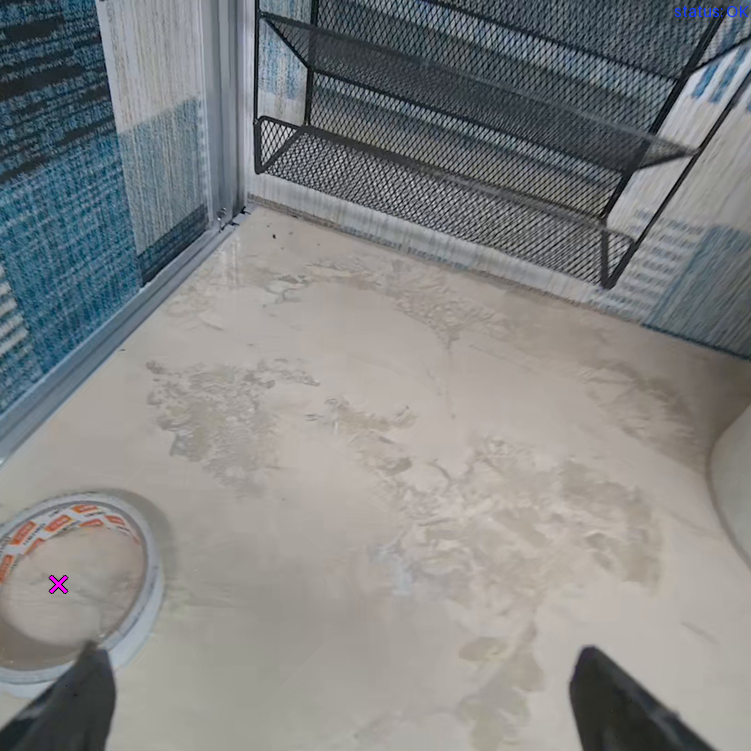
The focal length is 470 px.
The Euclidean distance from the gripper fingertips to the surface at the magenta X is 220 millimetres.
